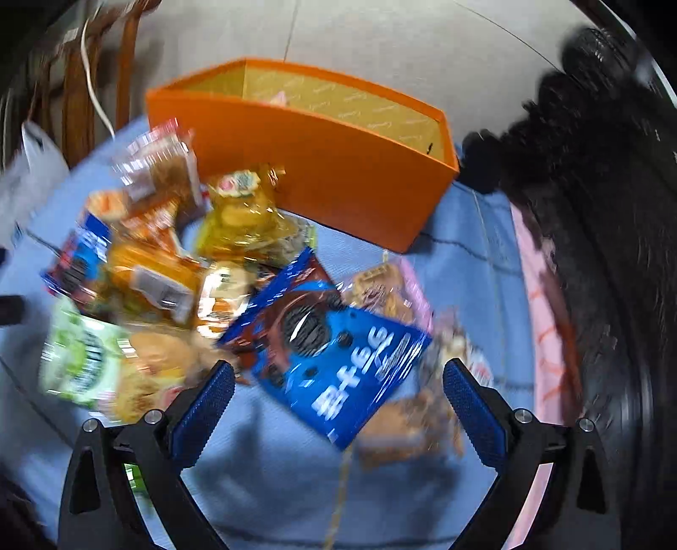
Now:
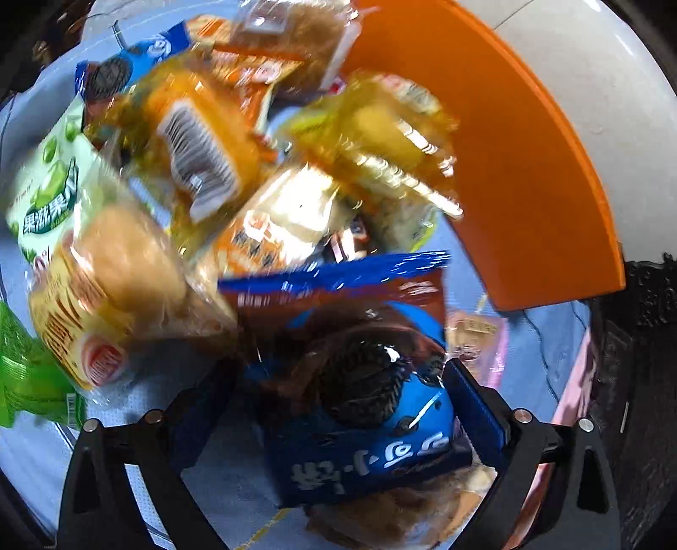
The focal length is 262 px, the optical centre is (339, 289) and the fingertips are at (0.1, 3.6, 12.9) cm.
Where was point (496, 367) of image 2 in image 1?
[410, 287]
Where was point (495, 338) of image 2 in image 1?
[397, 271]
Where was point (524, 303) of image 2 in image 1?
[412, 234]
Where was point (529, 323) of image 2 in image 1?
[442, 242]
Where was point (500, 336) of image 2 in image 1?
[402, 268]
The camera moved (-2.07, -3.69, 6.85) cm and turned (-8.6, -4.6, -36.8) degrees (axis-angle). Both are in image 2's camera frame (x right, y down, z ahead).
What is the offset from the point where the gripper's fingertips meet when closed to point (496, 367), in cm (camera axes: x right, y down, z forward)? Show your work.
Same point in image 1: (410, 287)
Lens distortion: too large to triangulate
Depth ≈ 13.8 cm
Right of the camera ≈ 9.9 cm
Down from the camera ≈ 4.9 cm
From the fingertips = (right, down, depth) - fingertips = (9.9, 4.9, 13.8) - (0.1, 3.6, 12.9) = (9.8, 1.3, 0.9) cm
Between the fingers? no
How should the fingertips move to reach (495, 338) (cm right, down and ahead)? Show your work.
Same point in image 1: (397, 271)
Lens distortion: too large to triangulate
Depth ≈ 14.1 cm
Right of the camera ≈ 9.8 cm
Down from the camera ≈ 3.1 cm
From the fingertips = (right, down, depth) - fingertips = (9.8, 3.1, 14.1) - (0.1, 3.6, 12.9) = (9.7, -0.5, 1.2) cm
Between the fingers? no
